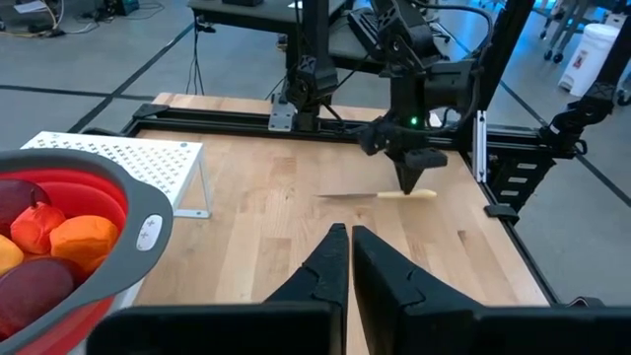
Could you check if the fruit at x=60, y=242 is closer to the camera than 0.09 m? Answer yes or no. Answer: No
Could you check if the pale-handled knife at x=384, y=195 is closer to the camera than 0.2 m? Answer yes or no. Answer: No
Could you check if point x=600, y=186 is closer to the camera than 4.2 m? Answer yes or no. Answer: Yes
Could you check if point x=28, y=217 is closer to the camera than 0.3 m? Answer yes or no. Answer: Yes
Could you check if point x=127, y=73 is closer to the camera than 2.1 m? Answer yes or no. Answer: No
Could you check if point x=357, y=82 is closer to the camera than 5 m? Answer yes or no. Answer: Yes
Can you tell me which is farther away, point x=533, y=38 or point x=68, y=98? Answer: Point x=533, y=38
